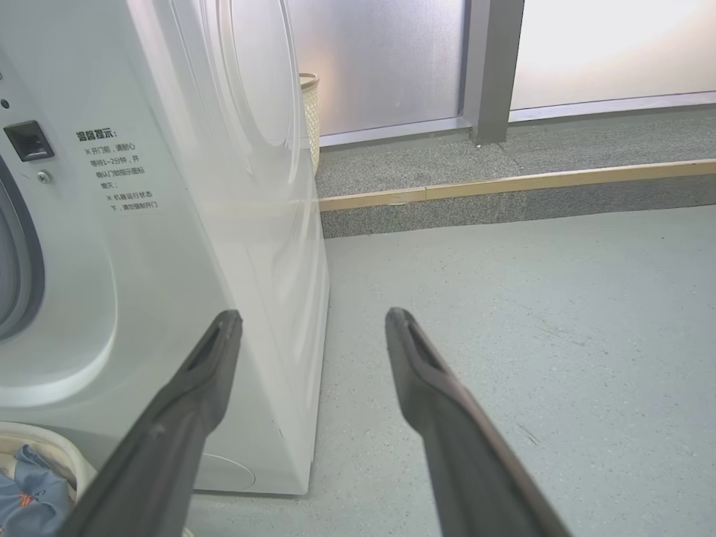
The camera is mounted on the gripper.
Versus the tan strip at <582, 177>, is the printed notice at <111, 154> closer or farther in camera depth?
closer
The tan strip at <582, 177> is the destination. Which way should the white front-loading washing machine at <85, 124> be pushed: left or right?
right
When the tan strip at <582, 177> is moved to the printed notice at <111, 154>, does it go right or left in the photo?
left
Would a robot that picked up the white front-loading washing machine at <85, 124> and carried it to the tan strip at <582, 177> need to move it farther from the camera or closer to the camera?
farther
